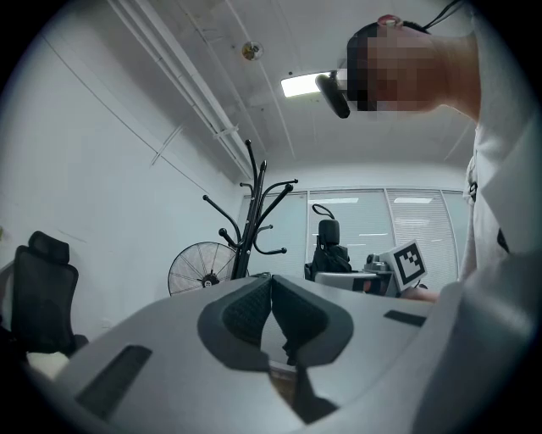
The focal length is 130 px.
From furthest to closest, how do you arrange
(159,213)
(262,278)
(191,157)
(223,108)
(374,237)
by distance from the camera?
(223,108), (191,157), (374,237), (159,213), (262,278)

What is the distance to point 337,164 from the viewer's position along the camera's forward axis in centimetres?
180.6

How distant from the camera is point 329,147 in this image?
6.569ft

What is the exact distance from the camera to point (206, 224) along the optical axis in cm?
169.4

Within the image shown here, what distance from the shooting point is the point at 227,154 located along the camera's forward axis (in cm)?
216.3

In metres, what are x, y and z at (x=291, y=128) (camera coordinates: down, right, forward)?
(-1.599, 0.374, 2.055)

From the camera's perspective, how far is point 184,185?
54.07 inches

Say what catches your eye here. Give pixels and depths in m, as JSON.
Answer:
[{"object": "standing fan", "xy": [199, 269], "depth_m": 1.006}]

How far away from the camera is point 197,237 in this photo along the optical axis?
1.526m

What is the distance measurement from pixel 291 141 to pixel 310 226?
175.8 cm

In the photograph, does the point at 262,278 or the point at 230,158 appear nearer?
the point at 262,278

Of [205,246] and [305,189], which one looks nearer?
[205,246]

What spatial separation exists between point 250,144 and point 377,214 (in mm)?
1691

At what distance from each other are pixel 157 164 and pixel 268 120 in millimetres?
1927

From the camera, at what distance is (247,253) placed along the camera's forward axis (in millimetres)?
396

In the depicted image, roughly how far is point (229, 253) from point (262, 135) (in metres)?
2.228

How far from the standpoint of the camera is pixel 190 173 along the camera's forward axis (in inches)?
57.20

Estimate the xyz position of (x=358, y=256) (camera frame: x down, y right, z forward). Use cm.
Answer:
(45.6, 97.8, 123.4)
